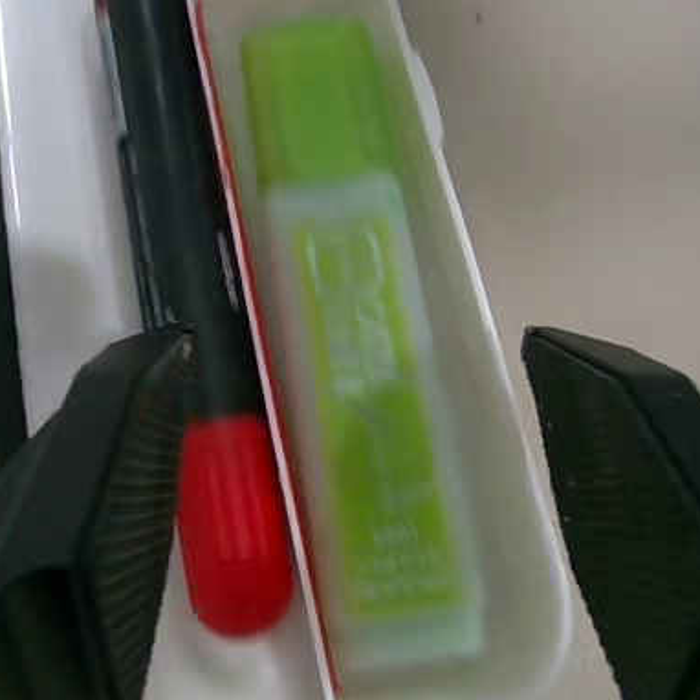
Query: Width of the lime-green marker seen at [345, 305] please.
Result: 2.5cm
Query: How long is the lime-green marker seen at [345, 305] in actual size?
Result: 11.1cm
Query: How far does the camera sit from the lime-green marker seen at [345, 305]?
Result: 11.6cm
